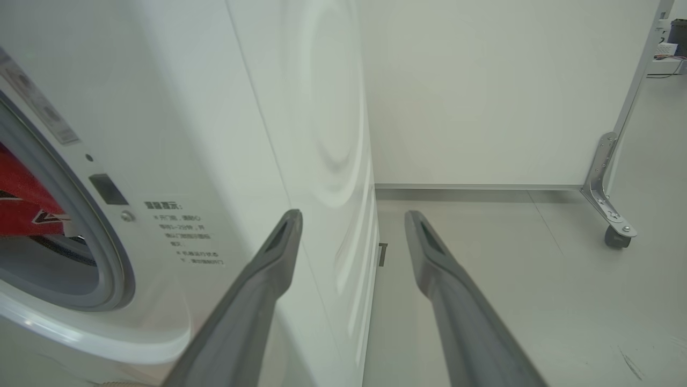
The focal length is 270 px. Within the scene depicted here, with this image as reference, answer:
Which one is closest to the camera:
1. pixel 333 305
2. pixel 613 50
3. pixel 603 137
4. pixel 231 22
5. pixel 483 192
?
pixel 231 22

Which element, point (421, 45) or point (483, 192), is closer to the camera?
point (421, 45)

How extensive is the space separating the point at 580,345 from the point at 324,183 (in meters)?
0.586

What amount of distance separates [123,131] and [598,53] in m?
0.855

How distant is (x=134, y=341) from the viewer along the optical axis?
32.7 cm

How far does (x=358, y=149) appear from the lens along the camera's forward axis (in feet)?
1.521

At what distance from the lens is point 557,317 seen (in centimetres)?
51.0

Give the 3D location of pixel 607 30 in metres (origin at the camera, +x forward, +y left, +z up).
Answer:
(0.506, -0.578, 0.387)

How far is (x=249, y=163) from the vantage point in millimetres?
144

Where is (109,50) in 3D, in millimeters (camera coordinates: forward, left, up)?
(95, 86, 61)

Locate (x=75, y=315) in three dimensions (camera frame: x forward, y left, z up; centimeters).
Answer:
(32.8, 34.5, -13.6)

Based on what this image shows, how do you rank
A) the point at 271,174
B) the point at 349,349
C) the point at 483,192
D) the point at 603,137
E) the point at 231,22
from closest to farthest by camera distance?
the point at 231,22, the point at 271,174, the point at 349,349, the point at 603,137, the point at 483,192

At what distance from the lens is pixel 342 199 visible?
34.8cm

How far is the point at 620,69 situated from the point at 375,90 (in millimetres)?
560

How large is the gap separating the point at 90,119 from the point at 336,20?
1.038ft

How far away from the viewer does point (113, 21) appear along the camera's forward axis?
3.50 inches

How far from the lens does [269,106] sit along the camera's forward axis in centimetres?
16.4

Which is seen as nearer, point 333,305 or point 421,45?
point 333,305

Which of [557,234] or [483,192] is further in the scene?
[483,192]

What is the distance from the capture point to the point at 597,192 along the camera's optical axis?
0.695 metres

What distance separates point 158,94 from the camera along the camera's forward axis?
0.335 feet

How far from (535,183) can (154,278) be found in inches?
35.93

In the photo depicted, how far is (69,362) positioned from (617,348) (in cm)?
98.7
